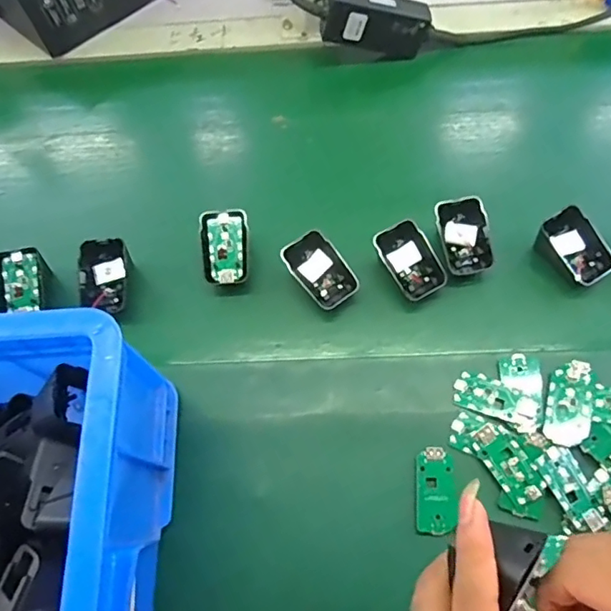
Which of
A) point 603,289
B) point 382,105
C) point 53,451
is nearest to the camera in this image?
point 53,451

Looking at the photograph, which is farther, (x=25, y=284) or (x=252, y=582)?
(x=25, y=284)

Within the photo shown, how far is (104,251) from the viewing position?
0.510 metres

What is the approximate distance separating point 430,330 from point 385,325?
1.63 inches

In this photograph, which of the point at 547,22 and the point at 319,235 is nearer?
the point at 319,235

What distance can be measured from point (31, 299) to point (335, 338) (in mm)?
284

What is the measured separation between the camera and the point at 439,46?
63.2cm

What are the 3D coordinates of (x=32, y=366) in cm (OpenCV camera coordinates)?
(-19.0, 4.4, 38.2)

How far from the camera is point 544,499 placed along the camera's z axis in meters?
0.395

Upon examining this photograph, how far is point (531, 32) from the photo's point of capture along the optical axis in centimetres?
63.4

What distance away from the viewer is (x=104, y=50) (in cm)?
69.1

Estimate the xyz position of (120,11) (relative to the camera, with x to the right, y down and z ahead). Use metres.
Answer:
(-0.228, -0.364, 0.693)

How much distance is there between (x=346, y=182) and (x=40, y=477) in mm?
439

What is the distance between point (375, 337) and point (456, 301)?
8.4 cm

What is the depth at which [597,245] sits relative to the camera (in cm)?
47.2

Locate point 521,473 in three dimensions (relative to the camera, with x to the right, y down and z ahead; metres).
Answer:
(0.170, 0.131, 0.404)

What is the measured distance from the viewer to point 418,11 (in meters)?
0.591

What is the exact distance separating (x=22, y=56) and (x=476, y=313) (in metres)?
0.653

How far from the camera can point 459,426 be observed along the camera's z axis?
1.401 feet

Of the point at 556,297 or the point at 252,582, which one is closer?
the point at 252,582

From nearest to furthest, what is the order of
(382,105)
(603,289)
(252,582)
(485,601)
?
(485,601) < (252,582) < (603,289) < (382,105)

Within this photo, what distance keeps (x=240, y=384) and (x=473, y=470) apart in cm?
20.5

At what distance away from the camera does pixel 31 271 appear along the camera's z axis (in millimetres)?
512
